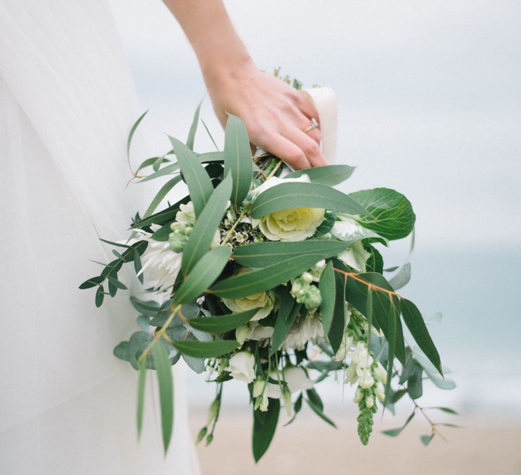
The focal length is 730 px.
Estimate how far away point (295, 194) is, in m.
0.758
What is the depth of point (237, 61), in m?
0.960
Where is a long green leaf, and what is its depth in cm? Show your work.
Position in the image: (265, 277)
Endpoints: (214, 293), (326, 256)
Apparent size = √((326 - 214)² + (293 - 256)²) = 118 px
Real size ≈ 11.4 cm
Depth = focal length × real size / apparent size = 730 × 11.4 / 118 = 70.5 cm
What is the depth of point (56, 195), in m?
0.830
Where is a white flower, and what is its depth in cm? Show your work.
Position in the image: (288, 216)
Endpoints: (251, 191), (313, 233)
Apparent size = √((313 - 251)² + (233 - 191)²) = 75 px
Real size ≈ 8.3 cm
Depth = focal length × real size / apparent size = 730 × 8.3 / 75 = 80.8 cm
